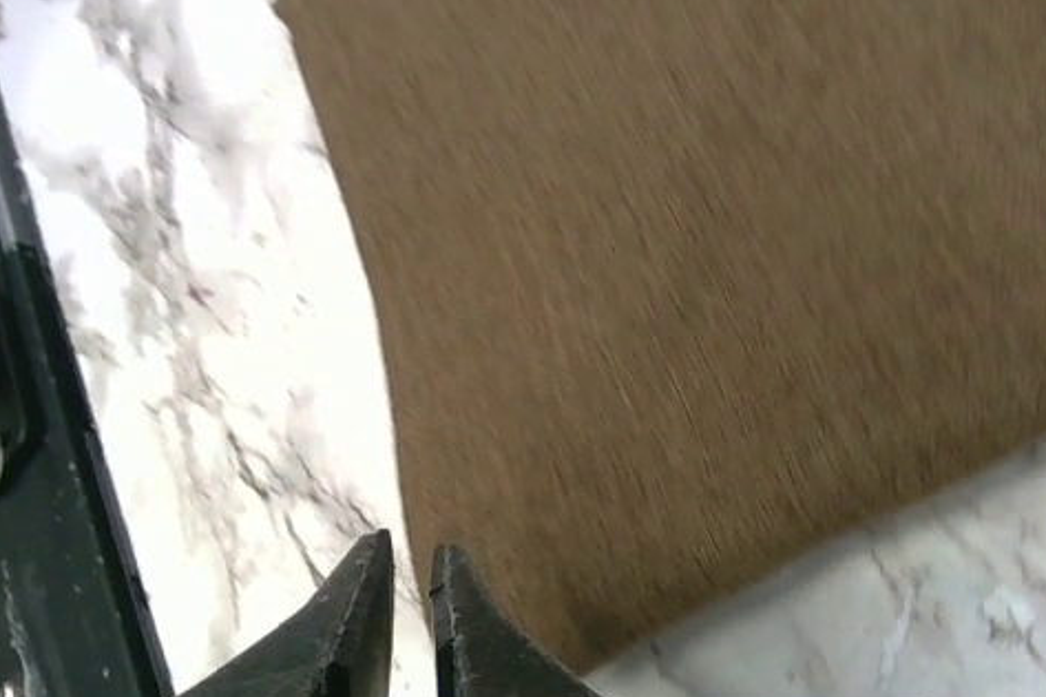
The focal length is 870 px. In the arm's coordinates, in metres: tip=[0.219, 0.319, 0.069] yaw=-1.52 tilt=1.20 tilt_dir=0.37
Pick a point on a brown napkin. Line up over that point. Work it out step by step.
Brown napkin: at (750, 209)
Going straight down, the gripper lands at: (555, 574)
Error right in the image ≈ 0.048 m
Error up in the image ≈ 0.067 m
Image right, in the arm's axes = (cos(yaw), sin(yaw)) = (cos(-1.52), sin(-1.52)) = (0.051, -0.999)
Image up, in the arm's axes = (-sin(yaw), cos(yaw)) = (0.999, 0.051)
Move = error right × image right + error up × image up = 0.048 × (0.051, -0.999) + 0.067 × (0.999, 0.051) = (0.069, -0.045) m
Target = tip + move = (0.219, 0.319) + (0.069, -0.045) = (0.288, 0.274) m
Length of the move = √(0.069² + (-0.045)²) = 0.082 m
Already lined up (within 0.02 m)? 0.082 ≥ 0.02, so no
